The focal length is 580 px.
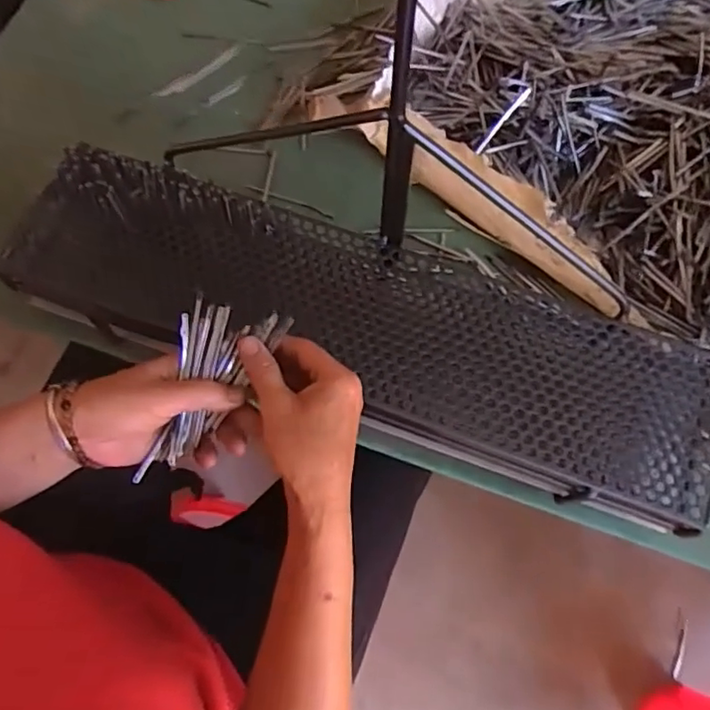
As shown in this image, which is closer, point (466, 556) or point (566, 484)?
point (566, 484)

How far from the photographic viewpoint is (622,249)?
596 millimetres

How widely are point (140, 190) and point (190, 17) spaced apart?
0.364m

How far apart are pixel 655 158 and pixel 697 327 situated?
188 millimetres

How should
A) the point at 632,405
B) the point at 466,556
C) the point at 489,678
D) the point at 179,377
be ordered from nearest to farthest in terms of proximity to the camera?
the point at 179,377, the point at 632,405, the point at 489,678, the point at 466,556

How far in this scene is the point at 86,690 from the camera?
0.915 ft

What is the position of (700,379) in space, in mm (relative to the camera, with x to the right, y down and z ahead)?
(280, 20, 468)

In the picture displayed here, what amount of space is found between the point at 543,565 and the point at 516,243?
72.7 centimetres

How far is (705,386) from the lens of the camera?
0.466 m

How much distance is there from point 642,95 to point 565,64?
0.288 ft

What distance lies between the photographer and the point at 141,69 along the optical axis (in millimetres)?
704

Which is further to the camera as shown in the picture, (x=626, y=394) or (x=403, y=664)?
(x=403, y=664)

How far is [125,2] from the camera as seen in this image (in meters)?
0.747

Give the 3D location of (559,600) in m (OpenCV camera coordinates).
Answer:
(0.360, 0.435, 1.018)

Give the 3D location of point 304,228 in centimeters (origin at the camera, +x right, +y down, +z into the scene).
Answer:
(-4.5, -11.2, 51.9)

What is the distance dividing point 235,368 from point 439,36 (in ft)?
1.598

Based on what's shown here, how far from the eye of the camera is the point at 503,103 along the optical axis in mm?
618

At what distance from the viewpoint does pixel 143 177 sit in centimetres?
50.5

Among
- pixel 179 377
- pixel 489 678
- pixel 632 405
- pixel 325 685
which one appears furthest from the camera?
pixel 489 678

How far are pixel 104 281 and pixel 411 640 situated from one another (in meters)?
0.847

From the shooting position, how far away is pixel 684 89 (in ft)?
1.977

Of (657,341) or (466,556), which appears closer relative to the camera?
(657,341)

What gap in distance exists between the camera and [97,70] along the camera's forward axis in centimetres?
69.8
